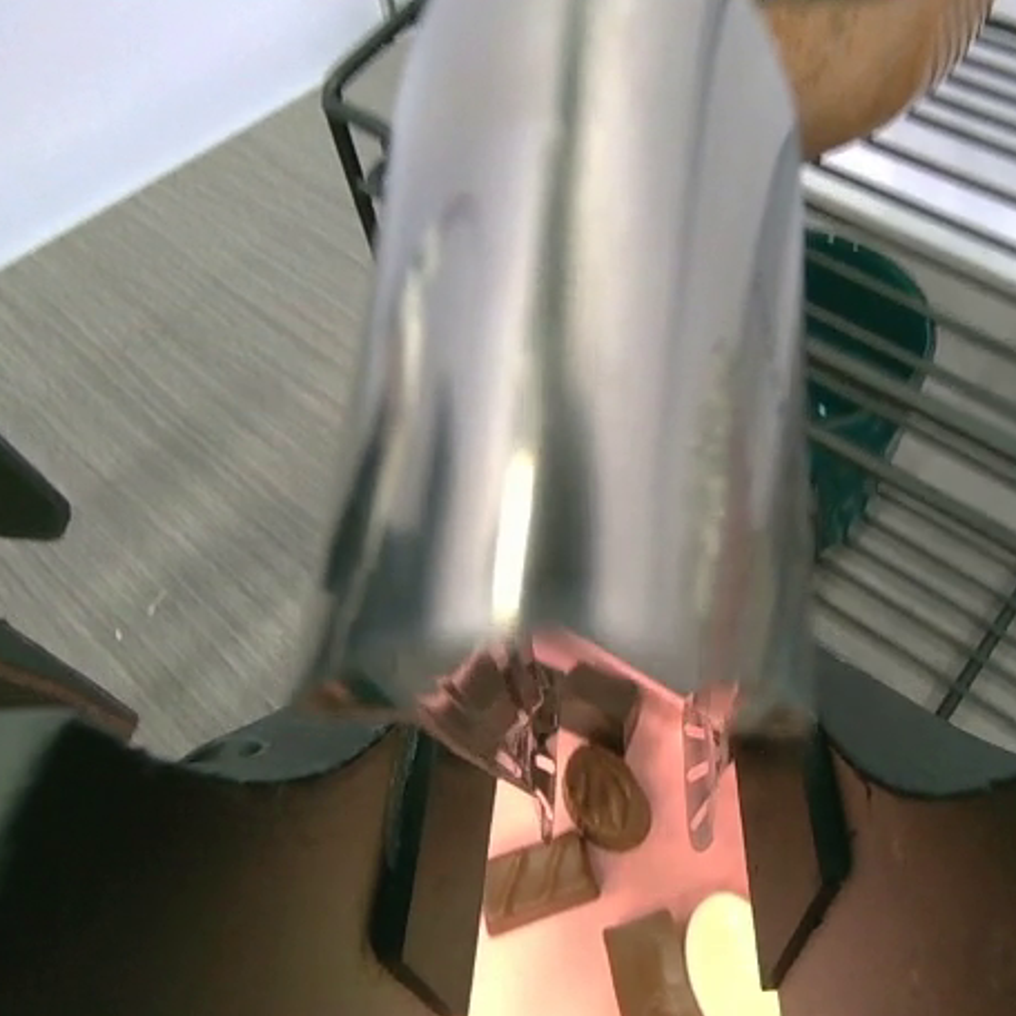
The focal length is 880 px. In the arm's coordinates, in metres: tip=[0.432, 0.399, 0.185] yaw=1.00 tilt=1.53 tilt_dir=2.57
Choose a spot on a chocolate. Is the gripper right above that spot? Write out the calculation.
Chocolate: pixel (538, 881)
Spot straight below the gripper: (617, 605)
Gap right in the picture: about -0.031 m
Gap up in the picture: about -0.008 m
Picture right, in the arm's axes = (cos(yaw), sin(yaw)) = (cos(1.00), sin(1.00)) = (0.540, 0.841)
Picture up, in the arm's axes = (-sin(yaw), cos(yaw)) = (-0.841, 0.540)
Move = gap right * picture right + gap up * picture up = -0.031 * (0.540, 0.841) + (-0.008) * (-0.841, 0.540) = (-0.010, -0.030) m
Target = tip + move = (0.432, 0.399) + (-0.010, -0.030) = (0.422, 0.369) m
Distance to move = sqrt((-0.010)^2 + (-0.030)^2) = 0.032 m
Lined up (within 0.02 m)? 0.032 >= 0.02, so no
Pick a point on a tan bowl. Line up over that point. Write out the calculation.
Tan bowl: pixel (865, 45)
Spot straight below the gripper: (617, 605)
Gap right in the picture: about 0.053 m
Gap up in the picture: about 0.110 m
Picture right, in the arm's axes = (cos(yaw), sin(yaw)) = (cos(1.00), sin(1.00)) = (0.540, 0.841)
Picture up, in the arm's axes = (-sin(yaw), cos(yaw)) = (-0.841, 0.540)
Move = gap right * picture right + gap up * picture up = 0.053 * (0.540, 0.841) + 0.110 * (-0.841, 0.540) = (-0.064, 0.104) m
Target = tip + move = (0.432, 0.399) + (-0.064, 0.104) = (0.368, 0.503) m
Distance to move = sqrt((-0.064)^2 + 0.104^2) = 0.122 m
Lined up before moving (within 0.02 m)? 0.122 >= 0.02, so no
